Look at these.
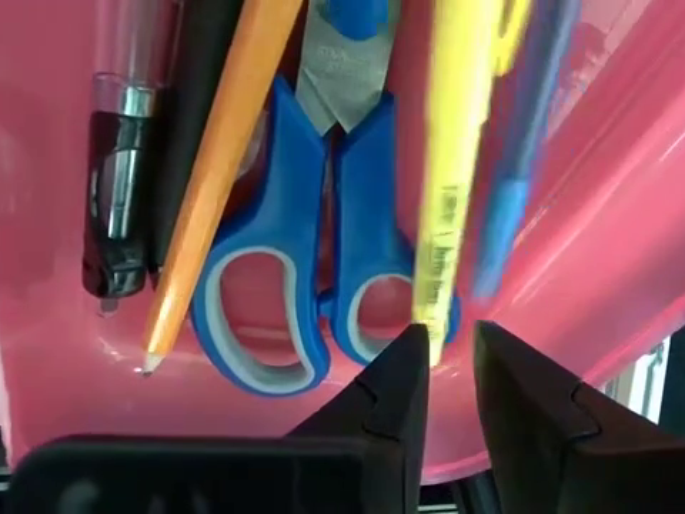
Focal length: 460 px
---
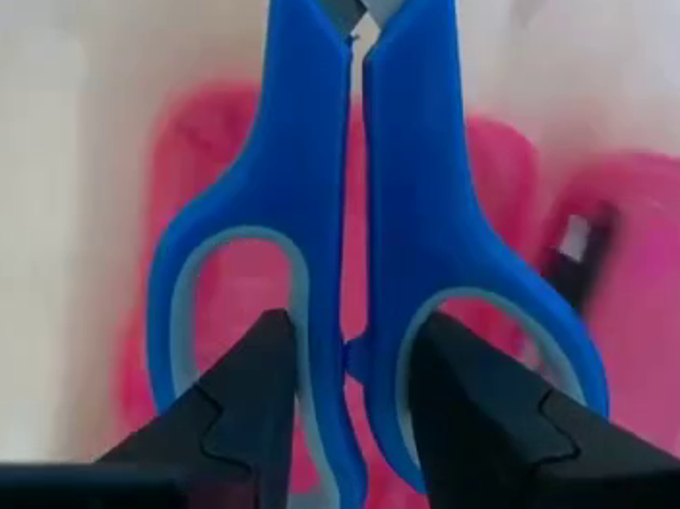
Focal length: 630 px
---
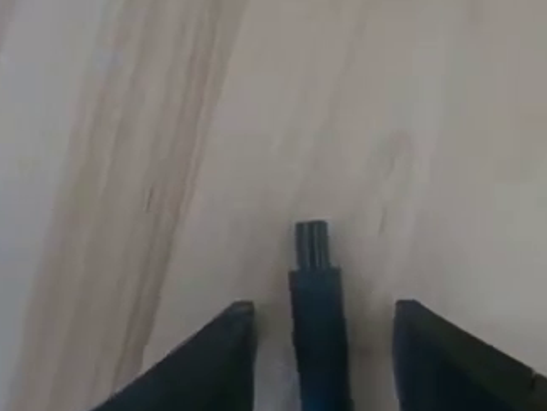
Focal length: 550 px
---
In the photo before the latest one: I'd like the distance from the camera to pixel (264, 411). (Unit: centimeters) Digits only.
7.1
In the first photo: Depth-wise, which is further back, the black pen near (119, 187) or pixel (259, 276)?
pixel (259, 276)
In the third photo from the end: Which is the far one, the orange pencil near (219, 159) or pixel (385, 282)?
pixel (385, 282)
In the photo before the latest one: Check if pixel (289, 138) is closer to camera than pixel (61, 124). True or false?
true
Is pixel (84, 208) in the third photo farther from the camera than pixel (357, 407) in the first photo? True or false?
true
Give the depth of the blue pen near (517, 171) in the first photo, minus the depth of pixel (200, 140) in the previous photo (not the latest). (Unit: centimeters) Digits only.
-11.7
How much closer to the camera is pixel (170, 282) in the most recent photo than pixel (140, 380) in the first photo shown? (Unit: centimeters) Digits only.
4.9
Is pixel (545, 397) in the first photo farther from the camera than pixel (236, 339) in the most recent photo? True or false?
false
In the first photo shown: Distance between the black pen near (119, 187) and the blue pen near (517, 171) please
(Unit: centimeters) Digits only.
8.5
